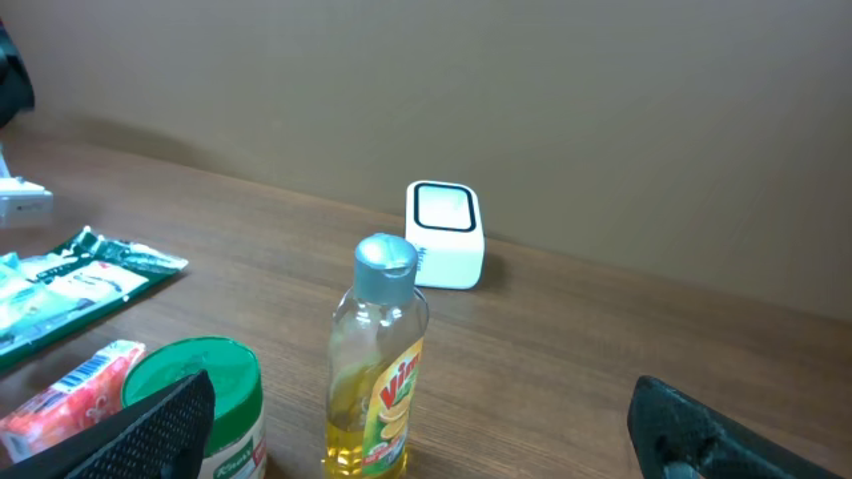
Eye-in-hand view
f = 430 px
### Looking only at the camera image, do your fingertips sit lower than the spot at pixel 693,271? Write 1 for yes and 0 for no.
1

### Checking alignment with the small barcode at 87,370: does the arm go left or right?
Left

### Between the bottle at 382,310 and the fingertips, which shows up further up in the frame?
The bottle at 382,310

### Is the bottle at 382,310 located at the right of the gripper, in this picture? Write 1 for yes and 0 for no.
0

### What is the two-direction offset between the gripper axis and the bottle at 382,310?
Left: 2.0 centimeters and down: 4.8 centimeters

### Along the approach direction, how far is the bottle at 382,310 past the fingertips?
10.4 centimeters

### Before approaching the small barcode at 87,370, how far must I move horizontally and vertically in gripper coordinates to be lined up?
Left: 19.9 centimeters and down: 10.6 centimeters

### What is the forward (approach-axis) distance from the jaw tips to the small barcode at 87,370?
12.5 centimeters

